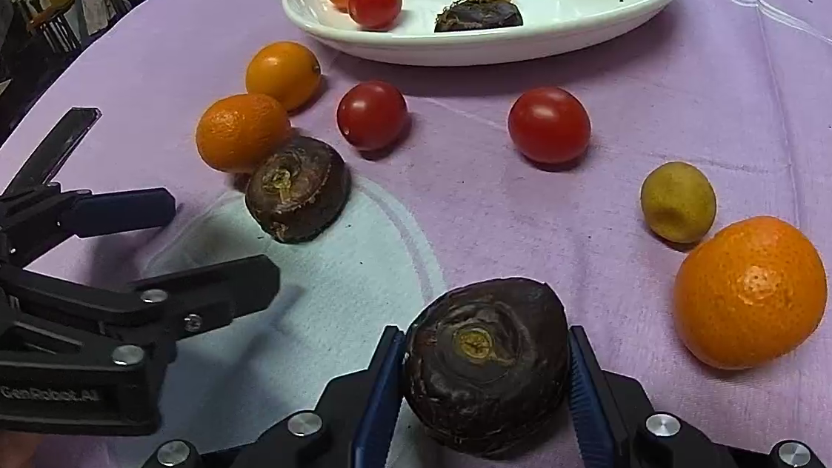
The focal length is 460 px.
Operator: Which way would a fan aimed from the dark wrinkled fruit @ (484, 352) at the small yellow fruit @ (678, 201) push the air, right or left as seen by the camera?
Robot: right
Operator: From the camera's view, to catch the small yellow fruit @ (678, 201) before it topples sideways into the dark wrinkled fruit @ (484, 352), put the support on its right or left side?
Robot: left
